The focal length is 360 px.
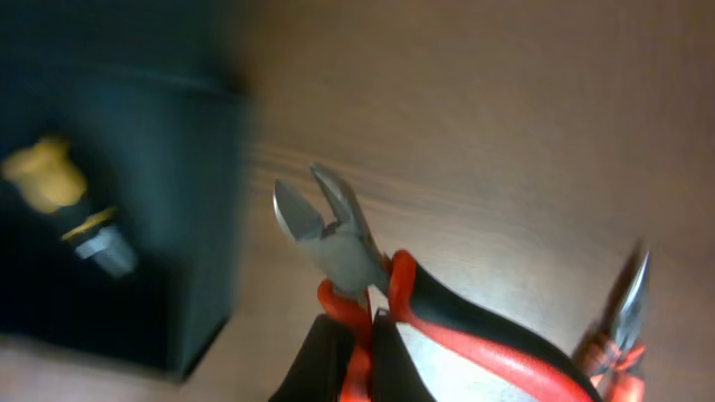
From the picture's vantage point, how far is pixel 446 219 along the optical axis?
28.3 centimetres

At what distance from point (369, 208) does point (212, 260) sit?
0.135 m

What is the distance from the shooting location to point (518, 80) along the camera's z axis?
0.260 metres

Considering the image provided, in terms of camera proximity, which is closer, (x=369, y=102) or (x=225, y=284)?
(x=369, y=102)

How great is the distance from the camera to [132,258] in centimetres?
29.6

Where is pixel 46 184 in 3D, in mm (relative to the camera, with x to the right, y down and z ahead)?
(-234, -11, 272)

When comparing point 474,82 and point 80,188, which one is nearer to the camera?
point 474,82

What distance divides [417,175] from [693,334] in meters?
0.269

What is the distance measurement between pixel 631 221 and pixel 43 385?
1.722 feet

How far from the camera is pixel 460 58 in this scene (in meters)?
0.257

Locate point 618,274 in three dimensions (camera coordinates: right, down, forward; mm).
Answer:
(213, 60, 290)

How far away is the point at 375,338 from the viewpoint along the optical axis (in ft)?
0.255

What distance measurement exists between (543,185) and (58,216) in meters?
0.381

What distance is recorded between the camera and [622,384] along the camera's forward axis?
0.308 metres

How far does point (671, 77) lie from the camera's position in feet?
0.842

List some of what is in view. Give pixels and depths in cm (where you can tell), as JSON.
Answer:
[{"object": "cutters", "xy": [348, 251]}, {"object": "container", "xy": [123, 223], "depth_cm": 29.0}]

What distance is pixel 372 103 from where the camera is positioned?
26.6 cm

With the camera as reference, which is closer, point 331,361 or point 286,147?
point 331,361
